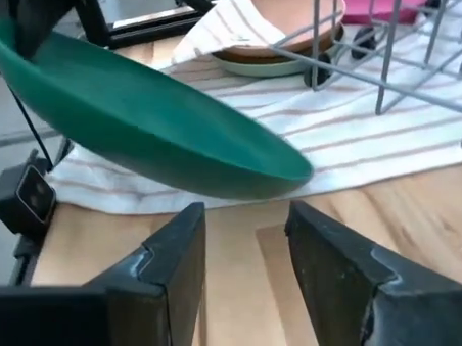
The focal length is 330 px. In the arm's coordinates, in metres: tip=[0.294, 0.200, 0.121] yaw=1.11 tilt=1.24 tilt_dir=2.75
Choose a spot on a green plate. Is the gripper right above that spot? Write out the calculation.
Green plate: pixel (116, 121)
Where the gripper would land: below the picture
Gap right in the picture ≈ -0.060 m
Gap up in the picture ≈ 0.063 m
Picture right, in the arm's axes = (cos(yaw), sin(yaw)) = (cos(1.11), sin(1.11)) = (0.445, 0.896)
Picture up, in the arm's axes = (-sin(yaw), cos(yaw)) = (-0.896, 0.445)
Move = gap right × picture right + gap up × picture up = -0.060 × (0.445, 0.896) + 0.063 × (-0.896, 0.445) = (-0.083, -0.026) m
Goal = tip + move = (0.294, 0.200) + (-0.083, -0.026) = (0.211, 0.174) m
Length of the move = √((-0.083)² + (-0.026)²) = 0.087 m
Lined up (within 0.02 m)? 0.087 ≥ 0.02, so no
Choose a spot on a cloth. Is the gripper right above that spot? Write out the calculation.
Cloth: pixel (361, 147)
Where the gripper would land: below the picture
Gap right in the picture ≈ 0.099 m
Gap up in the picture ≈ 0.180 m
Picture right, in the arm's axes = (cos(yaw), sin(yaw)) = (cos(1.11), sin(1.11)) = (0.445, 0.896)
Picture up, in the arm's axes = (-sin(yaw), cos(yaw)) = (-0.896, 0.445)
Move = gap right × picture right + gap up × picture up = 0.099 × (0.445, 0.896) + 0.180 × (-0.896, 0.445) = (-0.117, 0.169) m
Goal = tip + move = (0.294, 0.200) + (-0.117, 0.169) = (0.177, 0.369) m
Length of the move = √((-0.117)² + 0.169²) = 0.206 m
Lined up (within 0.02 m)? 0.206 ≥ 0.02, so no
